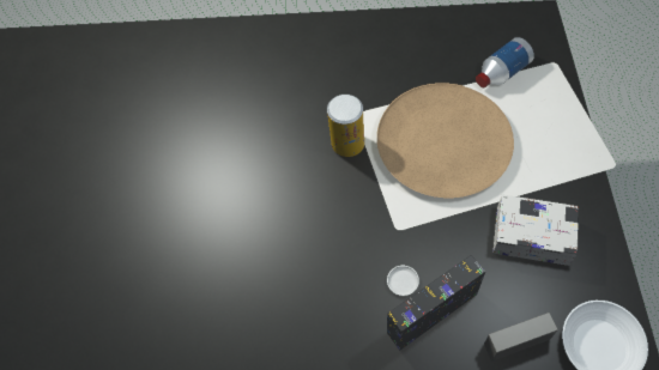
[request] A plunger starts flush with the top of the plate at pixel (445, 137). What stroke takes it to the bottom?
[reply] 1.6 centimetres
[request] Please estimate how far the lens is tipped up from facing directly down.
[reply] 30°
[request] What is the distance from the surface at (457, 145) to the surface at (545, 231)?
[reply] 25.7 centimetres
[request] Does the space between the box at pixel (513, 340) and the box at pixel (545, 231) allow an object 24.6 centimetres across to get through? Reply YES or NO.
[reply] NO
